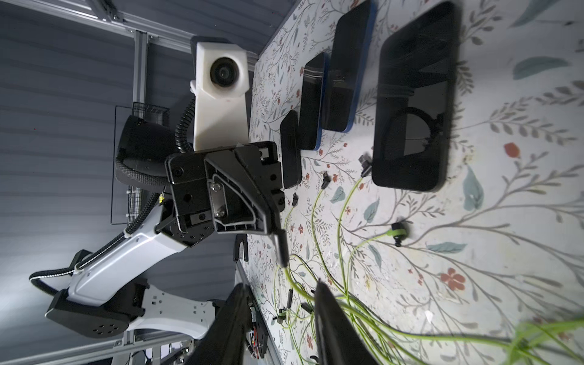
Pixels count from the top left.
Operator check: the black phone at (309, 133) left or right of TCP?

right

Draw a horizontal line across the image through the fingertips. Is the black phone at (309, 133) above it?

yes

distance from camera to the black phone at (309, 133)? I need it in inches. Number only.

14.1

